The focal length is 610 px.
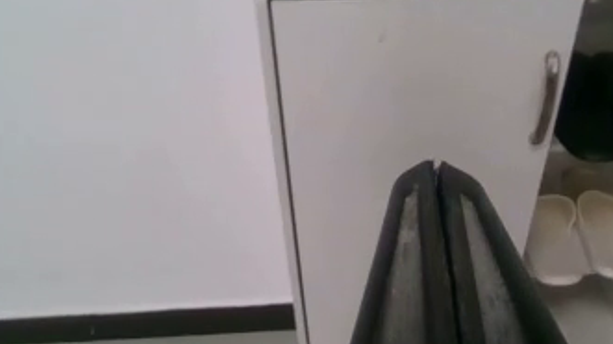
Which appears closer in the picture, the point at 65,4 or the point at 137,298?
the point at 65,4

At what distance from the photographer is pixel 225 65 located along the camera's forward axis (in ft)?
2.368

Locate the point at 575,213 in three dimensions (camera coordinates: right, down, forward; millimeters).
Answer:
(338, 51, 728)

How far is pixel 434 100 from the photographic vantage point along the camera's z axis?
0.457 m

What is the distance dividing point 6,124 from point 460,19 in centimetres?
58.9

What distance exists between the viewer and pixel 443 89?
451 millimetres

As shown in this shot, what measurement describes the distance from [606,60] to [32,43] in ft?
2.072

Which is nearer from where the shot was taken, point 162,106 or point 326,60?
point 326,60

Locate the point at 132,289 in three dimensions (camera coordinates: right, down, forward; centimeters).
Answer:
(-26.4, 18.2, 96.9)

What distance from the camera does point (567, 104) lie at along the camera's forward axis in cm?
59.5

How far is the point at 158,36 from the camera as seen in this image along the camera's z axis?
27.64 inches

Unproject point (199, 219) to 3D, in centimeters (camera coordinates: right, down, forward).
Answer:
(-14.6, 6.7, 87.4)

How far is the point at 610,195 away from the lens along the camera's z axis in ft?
2.476

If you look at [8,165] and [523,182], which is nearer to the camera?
[523,182]

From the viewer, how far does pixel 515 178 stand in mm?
516

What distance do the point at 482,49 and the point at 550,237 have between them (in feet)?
1.227

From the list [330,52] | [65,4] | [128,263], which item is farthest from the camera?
[128,263]

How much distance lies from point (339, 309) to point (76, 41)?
0.410m

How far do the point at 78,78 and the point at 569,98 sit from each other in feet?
1.787

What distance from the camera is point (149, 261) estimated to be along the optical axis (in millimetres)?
929

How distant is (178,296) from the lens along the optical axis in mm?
982

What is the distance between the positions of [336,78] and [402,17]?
0.064 m

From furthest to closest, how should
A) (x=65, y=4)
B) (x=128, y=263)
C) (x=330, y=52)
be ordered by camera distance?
1. (x=128, y=263)
2. (x=65, y=4)
3. (x=330, y=52)
